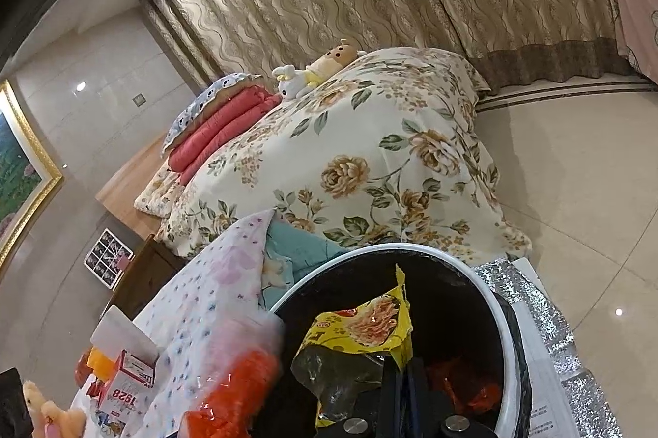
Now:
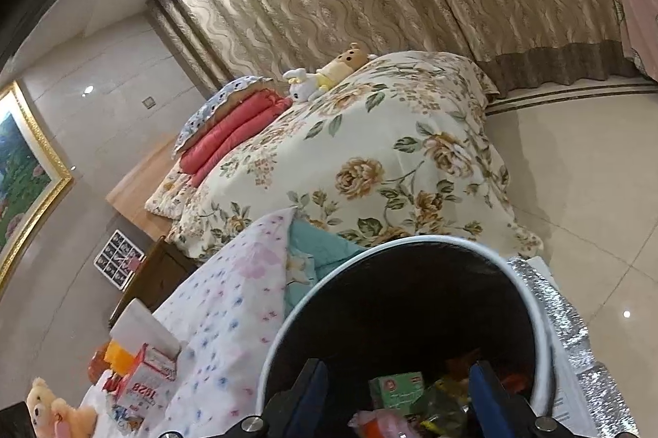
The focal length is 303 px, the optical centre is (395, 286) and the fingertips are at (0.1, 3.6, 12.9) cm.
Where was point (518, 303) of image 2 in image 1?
[487, 313]
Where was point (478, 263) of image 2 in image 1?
[448, 273]
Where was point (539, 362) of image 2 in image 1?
[507, 372]
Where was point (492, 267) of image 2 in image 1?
[461, 278]
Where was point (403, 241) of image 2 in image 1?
[373, 249]
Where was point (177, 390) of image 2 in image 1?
[155, 397]
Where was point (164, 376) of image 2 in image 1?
[142, 383]
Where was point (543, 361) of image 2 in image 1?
[511, 371]
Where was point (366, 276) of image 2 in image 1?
[340, 282]
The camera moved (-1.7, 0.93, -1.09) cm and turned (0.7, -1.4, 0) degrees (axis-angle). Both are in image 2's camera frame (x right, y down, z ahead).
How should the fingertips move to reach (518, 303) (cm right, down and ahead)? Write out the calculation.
Same point in image 1: (487, 313)
Lens distortion: too large to triangulate
Depth ≈ 16.3 cm
Right of the camera ≈ 7.0 cm
Down from the camera ≈ 0.9 cm
Offset = (right, down, depth) − fingertips = (7.0, 0.9, 16.3) − (0.1, 3.6, 12.9) = (6.9, -2.7, 3.4) cm
If I closed now, would that point be between the fingertips? no
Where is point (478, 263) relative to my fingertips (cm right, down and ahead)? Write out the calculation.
Same point in image 1: (448, 273)
Lens distortion: too large to triangulate
Depth ≈ 19.4 cm
Right of the camera ≈ 5.5 cm
Down from the camera ≈ -1.5 cm
Offset = (right, down, depth) − fingertips = (5.5, -1.5, 19.4) − (0.1, 3.6, 12.9) = (5.4, -5.1, 6.5) cm
If I closed now, would that point be between the fingertips? no
